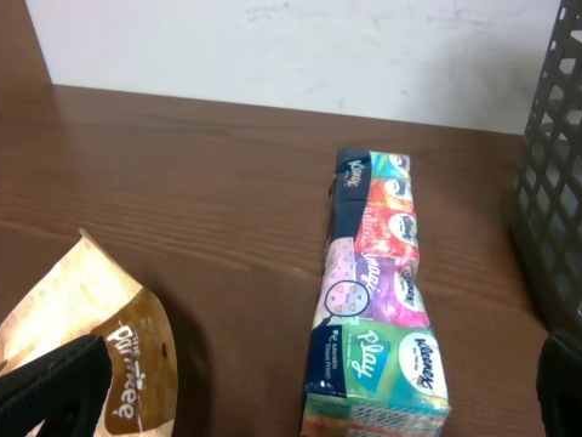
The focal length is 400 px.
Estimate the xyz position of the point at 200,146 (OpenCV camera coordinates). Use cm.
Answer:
(-11.8, -9.5, 51.8)

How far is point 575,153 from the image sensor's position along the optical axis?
0.263 m

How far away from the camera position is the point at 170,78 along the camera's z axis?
63.7 centimetres

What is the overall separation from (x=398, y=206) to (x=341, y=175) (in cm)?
6.6

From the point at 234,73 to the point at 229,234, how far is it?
1.101 feet

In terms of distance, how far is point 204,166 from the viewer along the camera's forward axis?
475 millimetres

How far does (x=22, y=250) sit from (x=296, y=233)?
0.811ft

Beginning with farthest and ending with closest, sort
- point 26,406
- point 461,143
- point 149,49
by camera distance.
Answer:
point 149,49 > point 461,143 > point 26,406

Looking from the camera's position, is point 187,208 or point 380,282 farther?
point 187,208

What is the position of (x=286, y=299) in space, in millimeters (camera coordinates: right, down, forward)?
(-3, 64, 314)

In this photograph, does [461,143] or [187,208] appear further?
[461,143]

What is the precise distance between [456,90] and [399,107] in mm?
82

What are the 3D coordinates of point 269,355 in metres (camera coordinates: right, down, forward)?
(-0.015, 0.095, 0.274)

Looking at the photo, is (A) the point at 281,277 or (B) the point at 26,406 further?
(A) the point at 281,277

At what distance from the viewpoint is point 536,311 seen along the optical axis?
0.311 meters

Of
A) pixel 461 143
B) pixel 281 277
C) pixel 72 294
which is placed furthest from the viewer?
pixel 461 143

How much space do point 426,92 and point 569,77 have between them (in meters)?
0.300

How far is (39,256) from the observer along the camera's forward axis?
346 mm

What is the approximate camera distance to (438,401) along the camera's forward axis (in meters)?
0.192

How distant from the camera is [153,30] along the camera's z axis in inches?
23.46

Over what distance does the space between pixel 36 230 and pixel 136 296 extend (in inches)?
9.40

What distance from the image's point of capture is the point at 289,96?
24.18 inches

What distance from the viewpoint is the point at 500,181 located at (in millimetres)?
468
